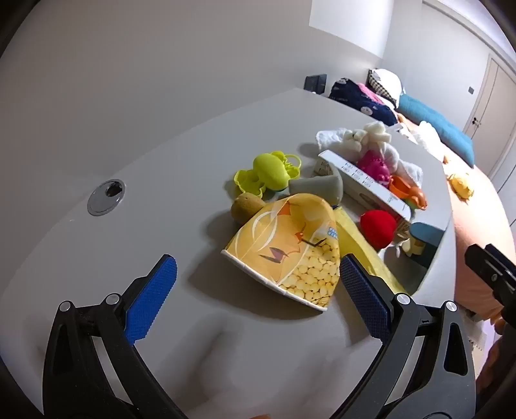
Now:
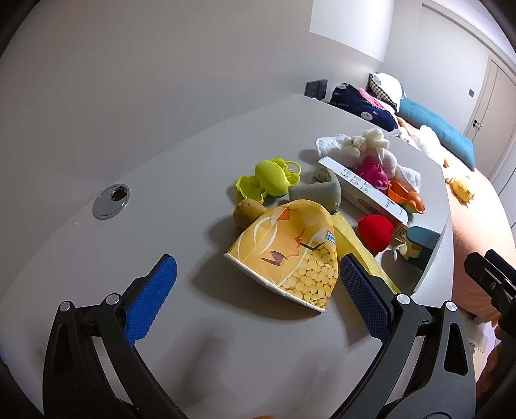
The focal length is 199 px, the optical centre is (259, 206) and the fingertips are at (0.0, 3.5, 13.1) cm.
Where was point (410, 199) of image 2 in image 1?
[412, 195]
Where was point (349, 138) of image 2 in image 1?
[350, 132]
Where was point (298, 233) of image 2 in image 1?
[299, 228]
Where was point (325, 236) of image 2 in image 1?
[327, 232]
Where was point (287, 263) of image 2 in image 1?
[288, 260]
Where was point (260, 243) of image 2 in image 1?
[259, 240]
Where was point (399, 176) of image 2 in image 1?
[401, 171]
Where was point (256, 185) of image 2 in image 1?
[255, 179]
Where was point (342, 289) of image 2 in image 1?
[343, 288]
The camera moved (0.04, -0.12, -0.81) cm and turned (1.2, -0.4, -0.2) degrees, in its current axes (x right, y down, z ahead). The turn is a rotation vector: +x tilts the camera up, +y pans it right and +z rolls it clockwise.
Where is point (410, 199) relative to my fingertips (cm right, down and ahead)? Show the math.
Same point in image 1: (412, 195)
Lens distortion: too large to triangulate
Estimated depth ≈ 23.0 cm
Right of the camera ≈ 22.0 cm
Down from the camera ≈ -0.9 cm
From the fingertips = (right, down, depth) - fingertips = (22.0, -0.9, 23.0) - (0.0, 3.5, 13.1) = (22.0, -4.4, 9.9) cm
Would closing now pinch that exact spot? no
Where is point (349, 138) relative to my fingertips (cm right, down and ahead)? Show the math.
Same point in image 1: (350, 132)
Lens distortion: too large to triangulate
Estimated depth ≈ 27.0 cm
Right of the camera ≈ 13.7 cm
Down from the camera ≈ -10.3 cm
From the fingertips = (right, down, depth) - fingertips = (13.7, -10.3, 27.0) - (0.0, 3.5, 13.1) = (13.7, -13.8, 13.9) cm
Would closing now pinch that exact spot? no
